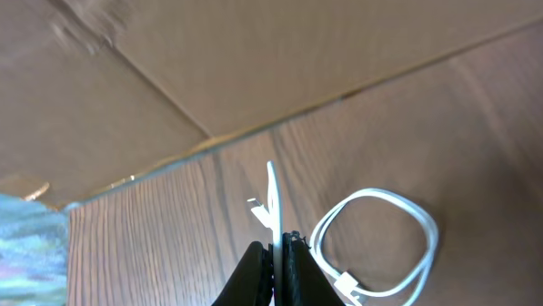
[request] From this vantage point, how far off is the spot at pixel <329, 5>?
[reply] 0.217 meters.
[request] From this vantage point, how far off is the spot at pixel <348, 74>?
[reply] 0.294 meters.
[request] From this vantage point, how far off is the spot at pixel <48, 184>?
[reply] 0.319 meters.
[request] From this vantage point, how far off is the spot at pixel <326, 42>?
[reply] 0.248 meters.
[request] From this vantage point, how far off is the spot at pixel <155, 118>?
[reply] 0.280 meters.
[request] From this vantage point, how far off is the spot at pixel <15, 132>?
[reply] 0.249 meters.
